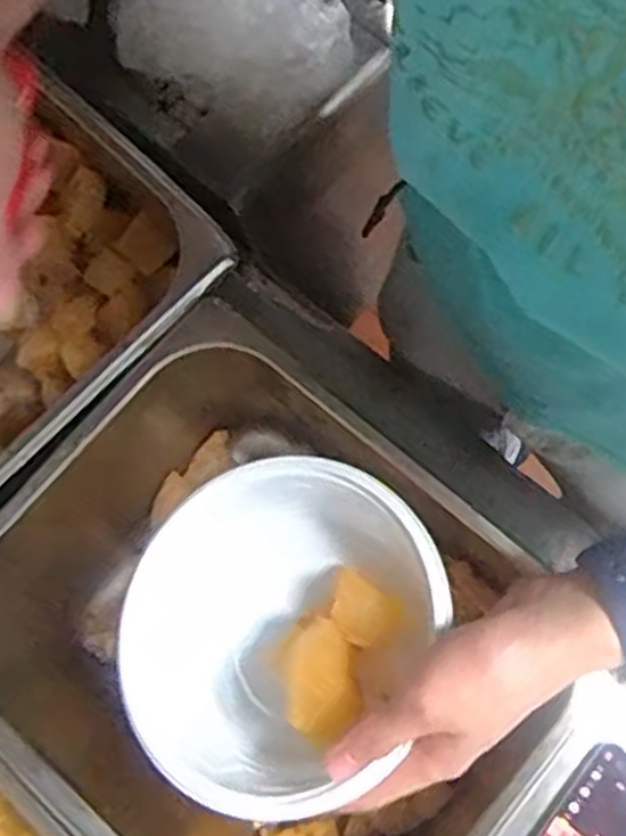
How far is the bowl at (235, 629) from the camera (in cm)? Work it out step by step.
Edges: (284, 455), (284, 823)
Physical size ≈ 18.8 cm
Apparent size = 823 - 455 = 368 px
Focal length ≈ 870 px
Distance = focal length × physical size / apparent size = 870 × 18.8 / 368 = 44.4 cm
